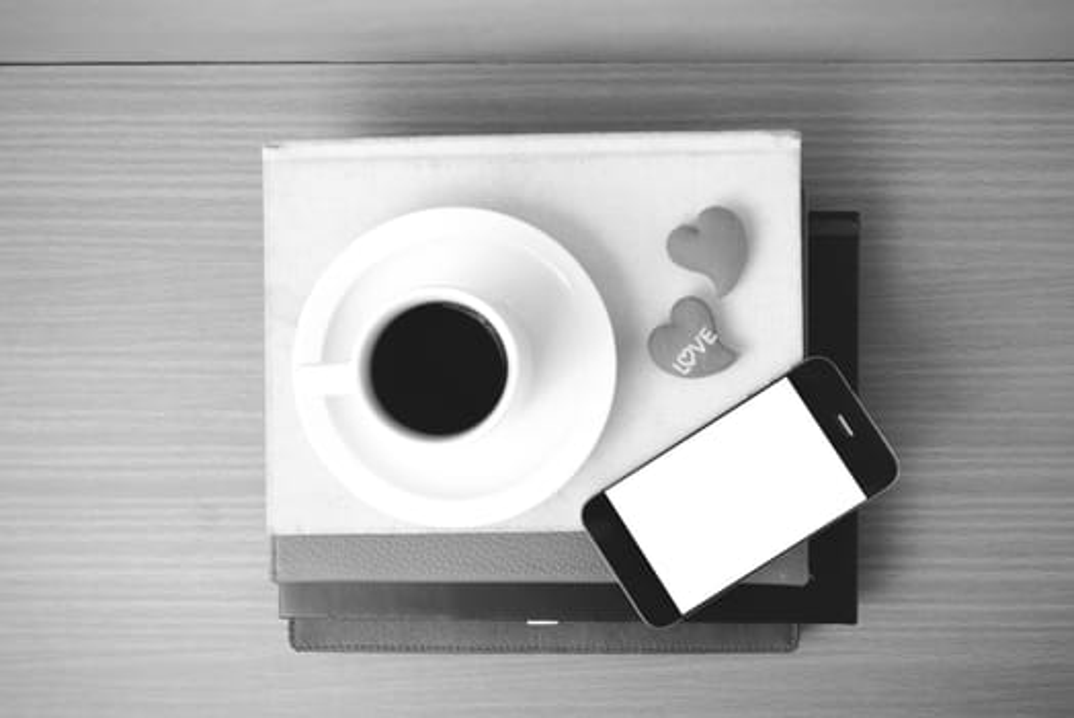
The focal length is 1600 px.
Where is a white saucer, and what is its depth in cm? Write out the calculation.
Location: (540, 368)
Endpoints: (322, 458), (589, 282)
Size in pixels = √((589 - 322)² + (458 - 282)²) = 320 px
Actual size ≈ 12.4 cm
Depth = focal length · actual size / size in pixels = 1600 · 12.4 / 320 = 62.0 cm
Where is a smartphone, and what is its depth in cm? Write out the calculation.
Location: (738, 491)
Endpoints: (615, 573), (865, 413)
Size in pixels = √((865 - 615)² + (573 - 413)²) = 297 px
Actual size ≈ 12.1 cm
Depth = focal length · actual size / size in pixels = 1600 · 12.1 / 297 = 65.2 cm
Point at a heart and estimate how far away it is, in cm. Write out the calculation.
Location: (712, 247)
Endpoints: (687, 224), (736, 282)
Size in pixels = √((736 - 687)² + (282 - 224)²) = 76 px
Actual size ≈ 3.0 cm
Depth = focal length · actual size / size in pixels = 1600 · 3.0 / 76 = 63.2 cm
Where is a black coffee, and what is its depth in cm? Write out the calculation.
Location: (437, 368)
Endpoints: (369, 372), (505, 366)
Size in pixels = √((505 - 369)² + (372 - 366)²) = 136 px
Actual size ≈ 5.1 cm
Depth = focal length · actual size / size in pixels = 1600 · 5.1 / 136 = 60.0 cm
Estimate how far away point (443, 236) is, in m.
0.622
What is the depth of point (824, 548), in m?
0.686
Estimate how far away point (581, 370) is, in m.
0.623
